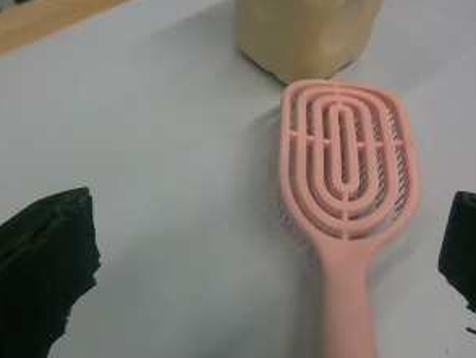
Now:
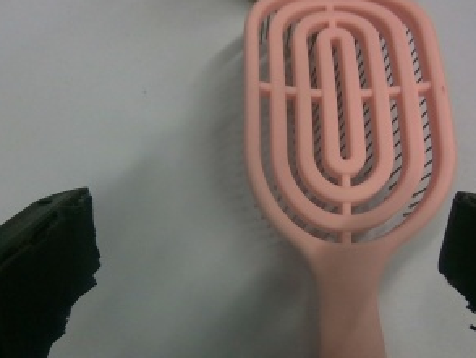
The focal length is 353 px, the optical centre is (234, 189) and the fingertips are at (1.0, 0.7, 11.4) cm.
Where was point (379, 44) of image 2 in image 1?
[370, 116]
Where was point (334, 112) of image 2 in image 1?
[338, 153]
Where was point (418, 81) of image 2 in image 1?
[394, 139]
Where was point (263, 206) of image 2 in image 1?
[289, 209]
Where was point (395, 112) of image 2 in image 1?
[379, 157]
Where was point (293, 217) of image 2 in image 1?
[309, 219]
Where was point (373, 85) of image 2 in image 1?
[365, 140]
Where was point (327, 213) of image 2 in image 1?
[332, 217]
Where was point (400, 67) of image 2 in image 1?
[383, 130]
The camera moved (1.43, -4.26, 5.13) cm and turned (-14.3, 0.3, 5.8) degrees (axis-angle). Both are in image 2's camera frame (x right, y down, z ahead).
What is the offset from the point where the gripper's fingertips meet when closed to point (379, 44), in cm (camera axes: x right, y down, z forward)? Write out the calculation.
Match in image 1: (370, 116)
Lens distortion: small
Without the rotation = (370, 116) rotated by (14.3, -0.3, -5.8) degrees = (367, 2)
Shift in y = 2 - 44 = -42 px
Pixels from centre = 2 - 189 = -187 px
Depth = (focal length * move down - pixels from centre * move ahead) / shift = (353 * (-4.26) - (-187) * 5.13) / (-42) = (-1503.78 - (-959.31)) / (-42) = -544.47 / (-42) = 13.0 cm
Right of the camera = (x - centre x) * depth / focal length = (379 - 234) * 13.0 / 353 = 5.3 cm
Down from the camera = (y - centre y) * depth / focal length = (44 - 189) * 13.0 / 353 = -5.3 cm
Offset = (right, down, depth) - fingertips = (5.3, -5.3, 13.0) - (1.0, 0.7, 11.4) = (4.3, -6.0, 1.6) cm
Between the fingers? no
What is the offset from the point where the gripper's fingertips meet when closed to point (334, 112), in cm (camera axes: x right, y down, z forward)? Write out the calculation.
Match in image 1: (338, 153)
Lens distortion: small
Without the rotation = (338, 153) rotated by (14.3, -0.3, -5.8) degrees = (333, 49)
Shift in y = 49 - 112 = -63 px
Pixels from centre = 49 - 189 = -140 px
Depth = (focal length * move down - pixels from centre * move ahead) / shift = (353 * (-4.26) - (-140) * 5.13) / (-63) = (-1503.78 - (-718.2)) / (-63) = -785.58 / (-63) = 12.5 cm
Right of the camera = (x - centre x) * depth / focal length = (334 - 234) * 12.5 / 353 = 3.5 cm
Down from the camera = (y - centre y) * depth / focal length = (112 - 189) * 12.5 / 353 = -2.7 cm
Offset = (right, down, depth) - fingertips = (3.5, -2.7, 12.5) - (1.0, 0.7, 11.4) = (2.5, -3.4, 1.1) cm
Between the fingers? no
